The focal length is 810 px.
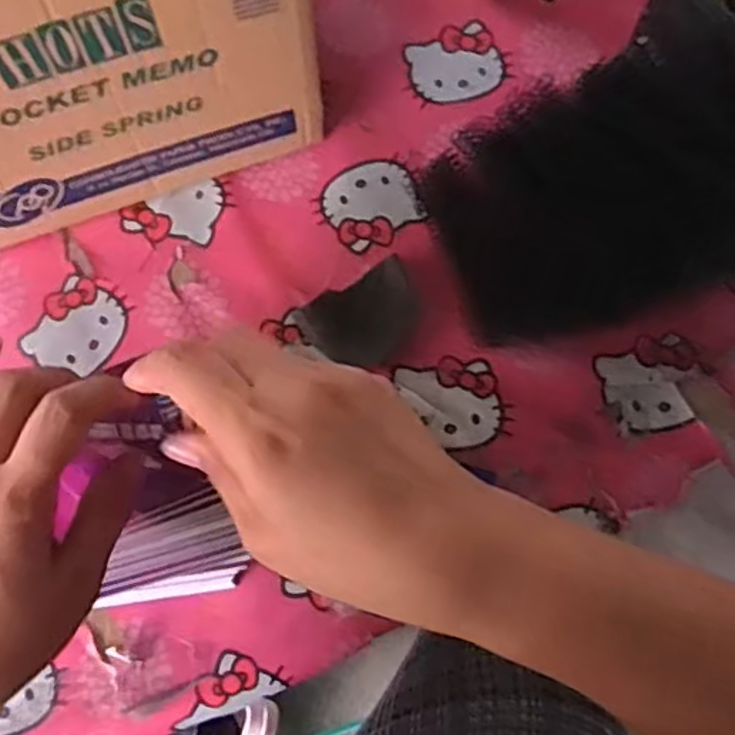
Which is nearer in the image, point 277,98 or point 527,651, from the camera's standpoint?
point 527,651

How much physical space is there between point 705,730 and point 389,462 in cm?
15.8

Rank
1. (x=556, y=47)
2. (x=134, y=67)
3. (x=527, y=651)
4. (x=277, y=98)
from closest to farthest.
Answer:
(x=527, y=651) < (x=134, y=67) < (x=277, y=98) < (x=556, y=47)

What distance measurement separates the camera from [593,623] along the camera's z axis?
0.929 feet

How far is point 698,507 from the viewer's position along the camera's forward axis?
1289 mm

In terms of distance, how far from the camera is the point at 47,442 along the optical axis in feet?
0.960

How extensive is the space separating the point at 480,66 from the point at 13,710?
616mm

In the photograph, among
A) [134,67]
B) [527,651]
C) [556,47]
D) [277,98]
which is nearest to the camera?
[527,651]

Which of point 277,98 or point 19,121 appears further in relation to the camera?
point 277,98

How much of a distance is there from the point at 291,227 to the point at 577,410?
10.47 inches

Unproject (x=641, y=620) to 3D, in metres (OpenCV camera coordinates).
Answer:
(0.098, 0.091, 0.289)

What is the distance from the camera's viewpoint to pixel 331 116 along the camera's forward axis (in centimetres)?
68.9

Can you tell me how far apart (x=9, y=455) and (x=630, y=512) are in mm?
432

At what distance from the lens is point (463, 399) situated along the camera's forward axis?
609 millimetres

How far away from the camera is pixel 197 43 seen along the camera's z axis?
21.61 inches

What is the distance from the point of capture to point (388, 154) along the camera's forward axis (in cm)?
67.9

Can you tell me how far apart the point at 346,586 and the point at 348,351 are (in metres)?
0.344

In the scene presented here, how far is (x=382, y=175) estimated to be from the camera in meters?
0.672

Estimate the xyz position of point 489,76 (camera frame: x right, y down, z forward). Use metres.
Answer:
(0.101, -0.242, 0.705)

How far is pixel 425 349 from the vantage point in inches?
24.37

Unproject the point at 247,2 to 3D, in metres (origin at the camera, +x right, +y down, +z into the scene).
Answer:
(-0.077, -0.228, 0.527)

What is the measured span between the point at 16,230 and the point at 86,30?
0.667 ft

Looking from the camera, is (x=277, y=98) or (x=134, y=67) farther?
(x=277, y=98)
